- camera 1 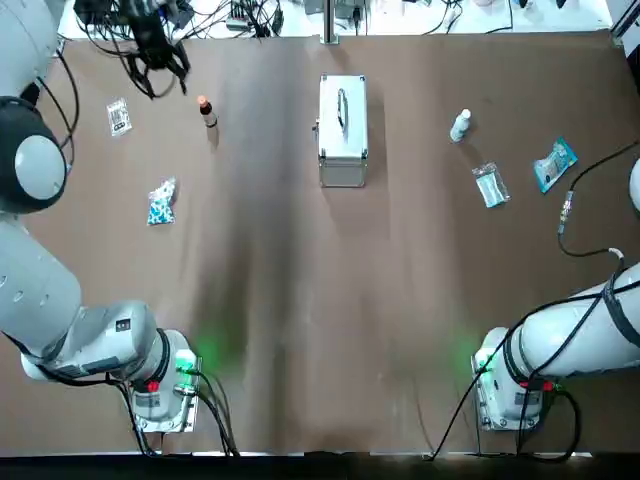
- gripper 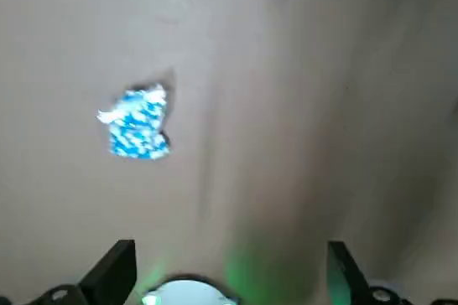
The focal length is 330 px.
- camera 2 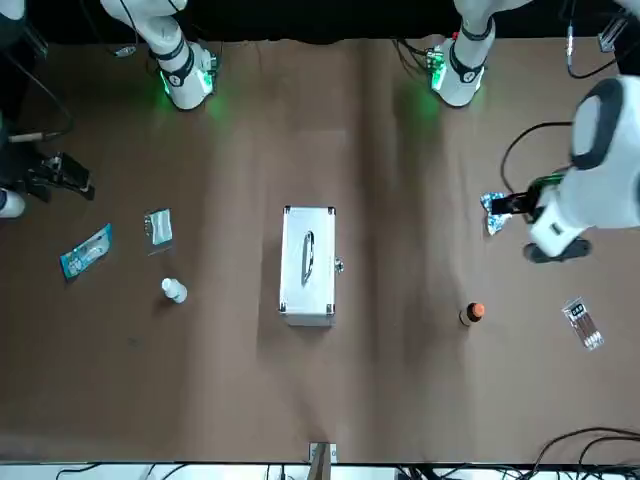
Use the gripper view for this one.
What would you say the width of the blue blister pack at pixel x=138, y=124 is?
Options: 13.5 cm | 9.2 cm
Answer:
9.2 cm
